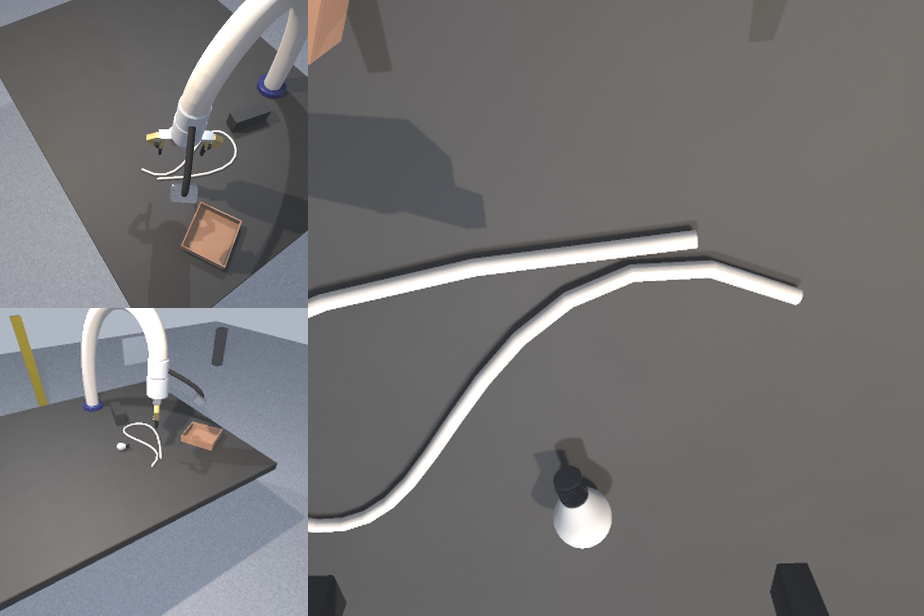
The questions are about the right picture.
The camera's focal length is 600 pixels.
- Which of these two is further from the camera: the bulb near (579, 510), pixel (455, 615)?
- pixel (455, 615)
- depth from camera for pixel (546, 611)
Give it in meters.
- 0.367 meters
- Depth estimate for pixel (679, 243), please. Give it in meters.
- 0.215 meters
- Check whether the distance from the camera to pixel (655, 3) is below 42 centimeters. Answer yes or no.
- yes
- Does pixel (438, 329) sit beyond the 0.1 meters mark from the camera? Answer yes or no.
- yes
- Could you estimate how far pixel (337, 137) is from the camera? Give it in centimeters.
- 18.8 centimeters
